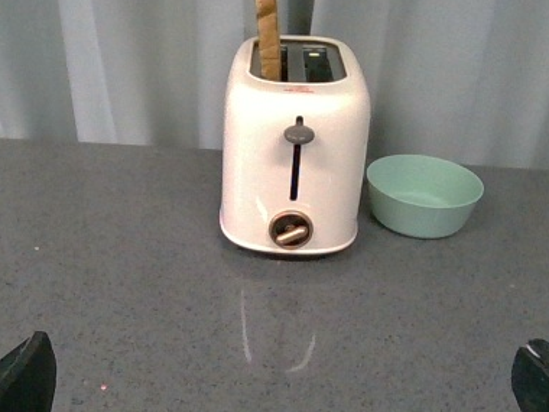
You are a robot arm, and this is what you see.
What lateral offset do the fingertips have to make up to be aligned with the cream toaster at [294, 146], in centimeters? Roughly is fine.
right by 5 centimeters

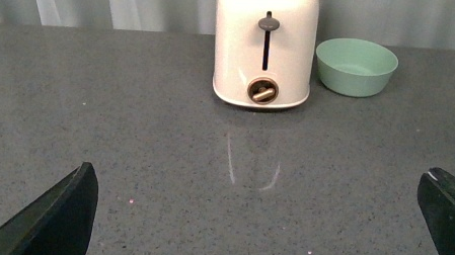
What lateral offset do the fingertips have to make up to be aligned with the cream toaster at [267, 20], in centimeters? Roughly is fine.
right by 5 centimeters

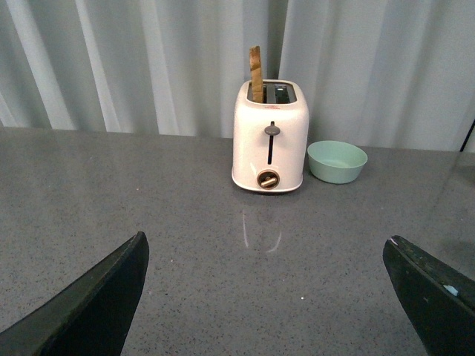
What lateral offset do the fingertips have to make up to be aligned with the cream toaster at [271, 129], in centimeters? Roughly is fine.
right by 4 centimeters

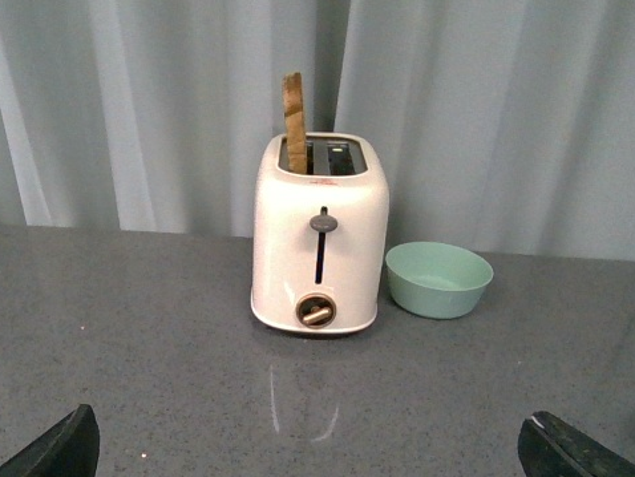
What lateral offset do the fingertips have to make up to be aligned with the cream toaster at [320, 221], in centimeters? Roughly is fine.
right by 5 centimeters

